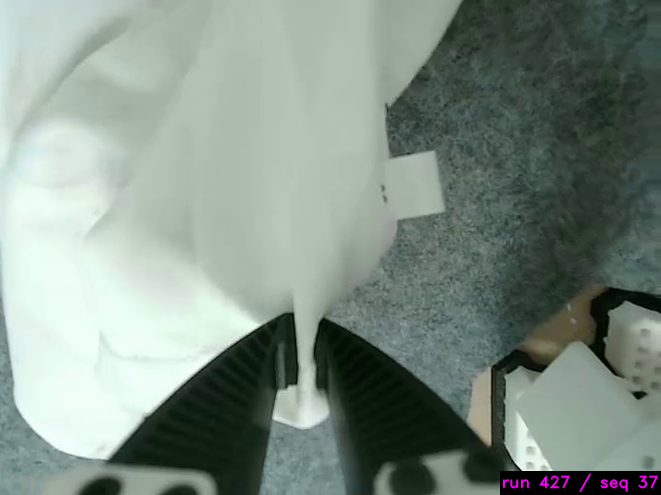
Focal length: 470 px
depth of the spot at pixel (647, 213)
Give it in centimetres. 19.9 cm
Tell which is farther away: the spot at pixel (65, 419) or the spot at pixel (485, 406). The spot at pixel (485, 406)
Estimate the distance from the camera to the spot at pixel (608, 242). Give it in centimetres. 20.4 cm
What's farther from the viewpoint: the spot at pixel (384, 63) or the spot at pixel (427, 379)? The spot at pixel (427, 379)
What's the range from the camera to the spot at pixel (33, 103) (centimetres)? 15.7 cm
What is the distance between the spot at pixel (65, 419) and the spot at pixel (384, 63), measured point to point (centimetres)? 19.4 cm
